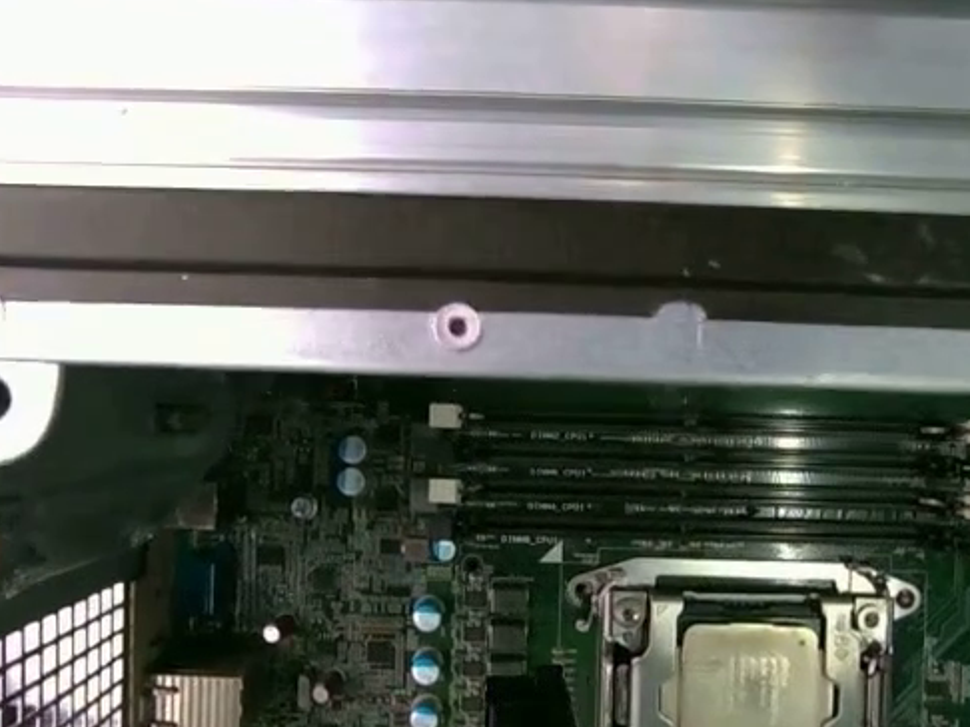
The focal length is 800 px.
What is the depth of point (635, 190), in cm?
25.9
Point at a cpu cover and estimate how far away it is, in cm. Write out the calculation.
Location: (629, 680)
Edge pixels: (598, 676), (890, 685)
Span in the image = √((890 - 598)² + (685 - 676)²) = 292 px
Real span ≈ 8.3 cm
Depth = focal length · real span / span in the image = 800 · 8.3 / 292 = 22.7 cm
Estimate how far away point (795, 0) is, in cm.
25.4
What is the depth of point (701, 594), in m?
0.226
